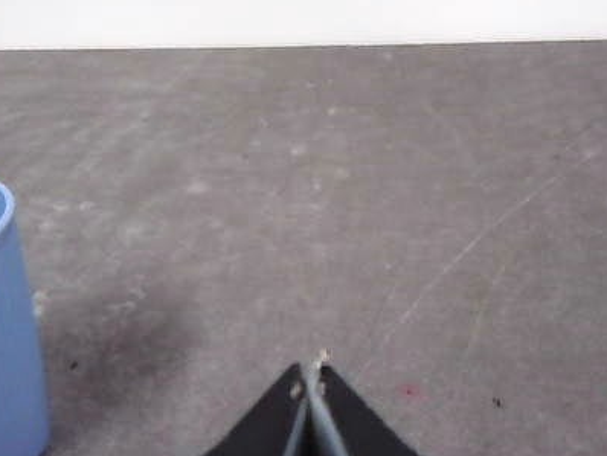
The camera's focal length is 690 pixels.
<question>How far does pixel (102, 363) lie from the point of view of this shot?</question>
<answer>around 12.9 inches</answer>
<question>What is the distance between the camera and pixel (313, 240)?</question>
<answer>around 16.1 inches</answer>
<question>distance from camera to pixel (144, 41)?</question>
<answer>around 30.8 inches</answer>
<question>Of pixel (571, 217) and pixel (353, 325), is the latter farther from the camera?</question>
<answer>no</answer>
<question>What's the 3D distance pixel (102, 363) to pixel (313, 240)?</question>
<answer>around 5.6 inches</answer>
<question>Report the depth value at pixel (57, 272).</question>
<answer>around 15.7 inches</answer>
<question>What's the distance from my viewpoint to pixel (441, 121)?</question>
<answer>around 21.7 inches</answer>
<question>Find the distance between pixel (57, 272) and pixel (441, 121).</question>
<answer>around 12.4 inches</answer>
